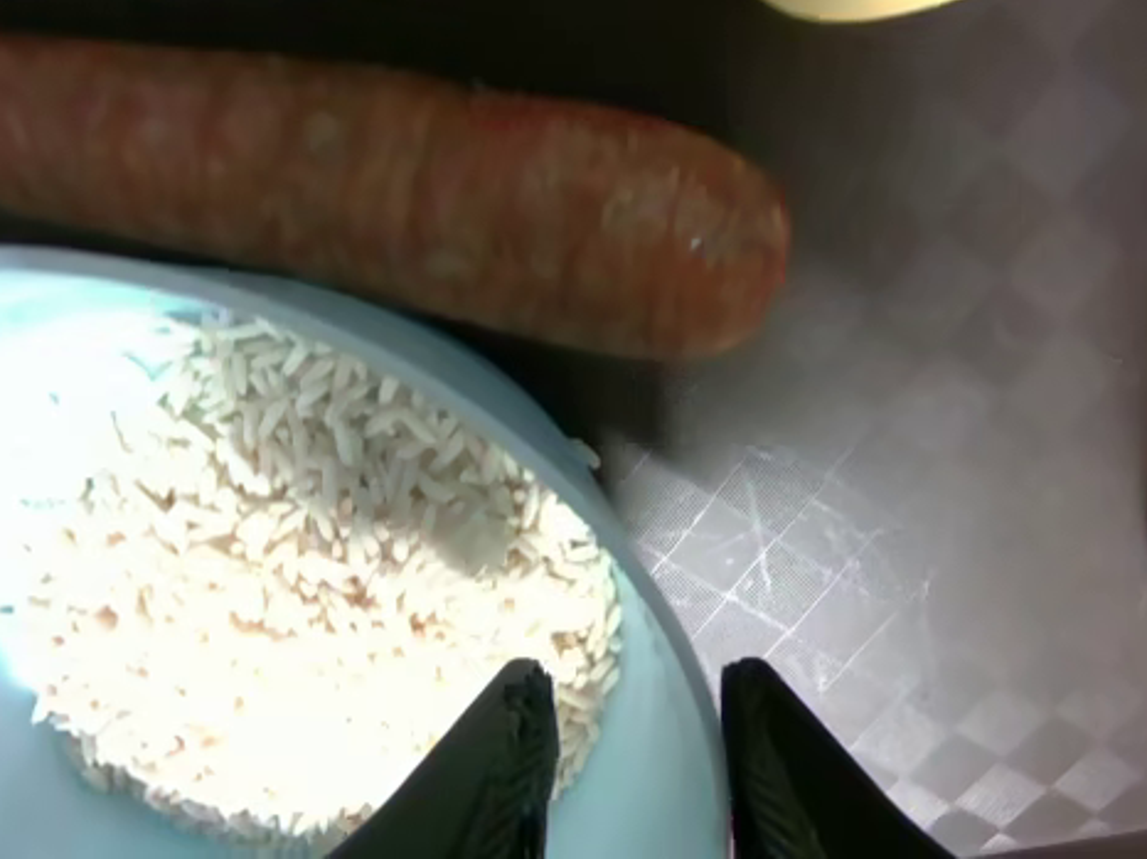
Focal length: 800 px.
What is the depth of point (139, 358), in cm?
10.7
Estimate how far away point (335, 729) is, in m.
0.12
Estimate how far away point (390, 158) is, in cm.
8.3
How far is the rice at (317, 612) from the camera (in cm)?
11.7
